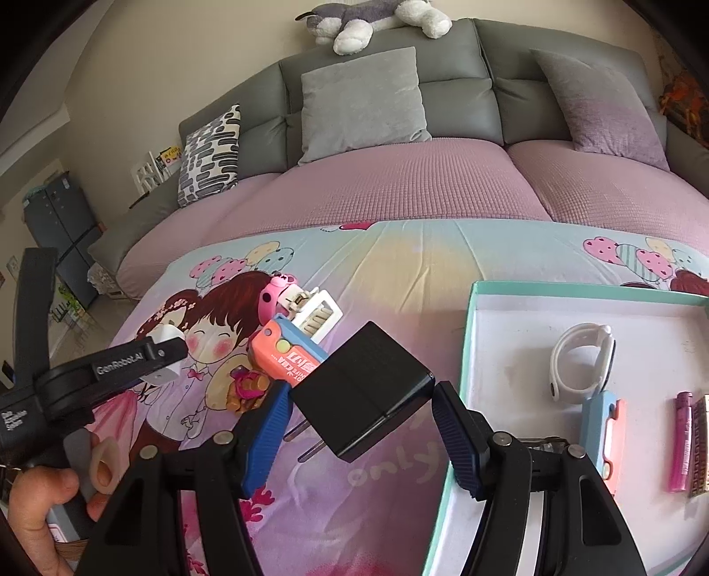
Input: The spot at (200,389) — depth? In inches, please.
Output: 9.5in
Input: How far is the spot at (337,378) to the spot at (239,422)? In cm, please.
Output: 4.4cm
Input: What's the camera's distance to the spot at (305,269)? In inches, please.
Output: 12.8in
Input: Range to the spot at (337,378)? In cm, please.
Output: 11.0cm
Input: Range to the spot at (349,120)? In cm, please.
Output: 63.8cm
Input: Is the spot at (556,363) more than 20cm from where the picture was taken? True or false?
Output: false
